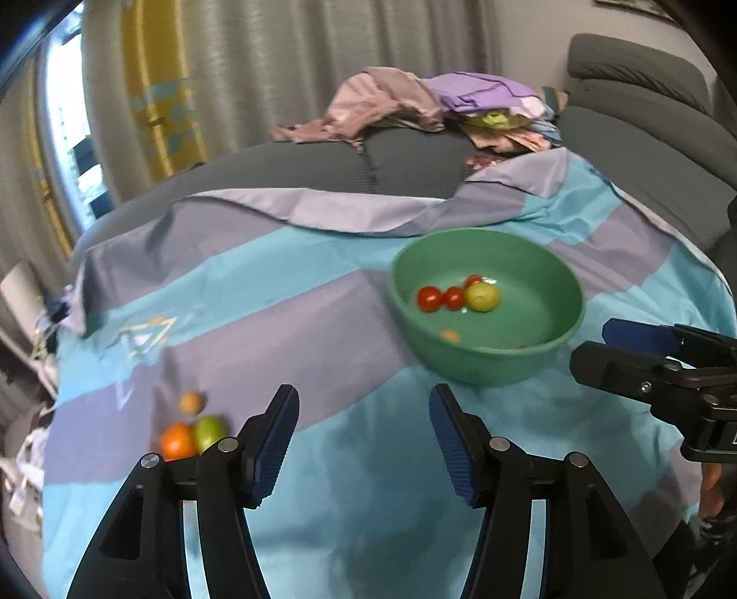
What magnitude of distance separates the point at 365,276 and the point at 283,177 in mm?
312

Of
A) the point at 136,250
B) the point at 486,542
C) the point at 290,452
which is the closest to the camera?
the point at 486,542

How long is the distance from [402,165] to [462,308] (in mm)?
386

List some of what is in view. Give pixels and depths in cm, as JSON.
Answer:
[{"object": "cloth", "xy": [323, 323], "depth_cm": 32.4}, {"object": "bowl", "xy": [484, 364], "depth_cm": 21.0}]

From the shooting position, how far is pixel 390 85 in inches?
18.10

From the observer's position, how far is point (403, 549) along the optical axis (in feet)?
0.482

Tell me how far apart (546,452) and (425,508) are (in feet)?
0.378

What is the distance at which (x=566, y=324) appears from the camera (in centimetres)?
23.9

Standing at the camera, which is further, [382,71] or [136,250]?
[382,71]

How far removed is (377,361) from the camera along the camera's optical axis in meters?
0.268

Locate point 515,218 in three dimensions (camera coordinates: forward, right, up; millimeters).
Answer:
(504, 305, 200)

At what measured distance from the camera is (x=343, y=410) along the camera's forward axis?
25.1 cm

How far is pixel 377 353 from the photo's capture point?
10.76 inches

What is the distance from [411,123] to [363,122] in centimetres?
11.7

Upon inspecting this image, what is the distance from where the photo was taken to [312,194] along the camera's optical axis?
1.627 feet

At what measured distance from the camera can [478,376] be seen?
230mm

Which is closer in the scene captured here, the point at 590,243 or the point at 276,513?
the point at 276,513

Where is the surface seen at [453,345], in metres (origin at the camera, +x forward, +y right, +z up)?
(0.204, 0.064, -0.022)
